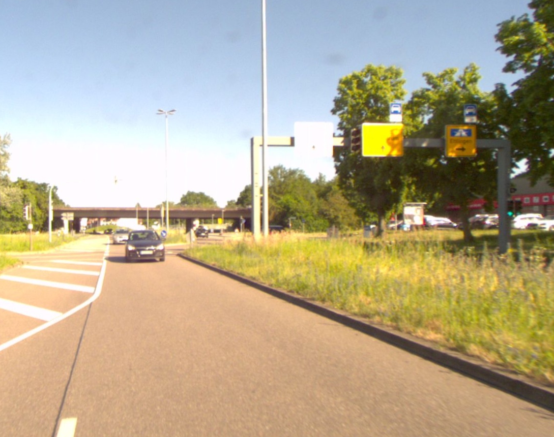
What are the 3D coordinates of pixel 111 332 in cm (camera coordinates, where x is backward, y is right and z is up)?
(-691, -266, -182)

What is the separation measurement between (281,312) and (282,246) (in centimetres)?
740

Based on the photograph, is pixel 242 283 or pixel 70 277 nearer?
pixel 242 283

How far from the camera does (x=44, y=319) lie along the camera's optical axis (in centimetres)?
766

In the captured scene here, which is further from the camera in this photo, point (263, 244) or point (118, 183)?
point (118, 183)

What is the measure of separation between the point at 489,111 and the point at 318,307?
93.8 ft

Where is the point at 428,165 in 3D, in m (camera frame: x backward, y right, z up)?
(-38.22, 10.00, 3.76)

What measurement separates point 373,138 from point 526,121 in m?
11.8

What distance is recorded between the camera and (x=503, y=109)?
30.7 m

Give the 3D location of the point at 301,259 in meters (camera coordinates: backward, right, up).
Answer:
(-13.98, 0.49, -1.20)

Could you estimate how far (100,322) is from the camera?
7574mm

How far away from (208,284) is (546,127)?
80.6ft

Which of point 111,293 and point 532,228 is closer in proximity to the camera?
point 111,293

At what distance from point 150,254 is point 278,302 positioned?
1215cm

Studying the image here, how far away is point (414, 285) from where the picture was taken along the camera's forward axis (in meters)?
8.88

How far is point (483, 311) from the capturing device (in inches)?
285

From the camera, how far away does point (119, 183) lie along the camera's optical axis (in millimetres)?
36974

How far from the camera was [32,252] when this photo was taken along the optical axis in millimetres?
26573

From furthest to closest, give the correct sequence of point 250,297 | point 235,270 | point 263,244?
point 263,244 → point 235,270 → point 250,297

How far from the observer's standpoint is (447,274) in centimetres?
949

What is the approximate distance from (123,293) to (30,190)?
231ft

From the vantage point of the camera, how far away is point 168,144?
5015 cm

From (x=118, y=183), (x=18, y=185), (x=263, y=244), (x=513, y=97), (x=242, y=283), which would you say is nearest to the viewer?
(x=242, y=283)
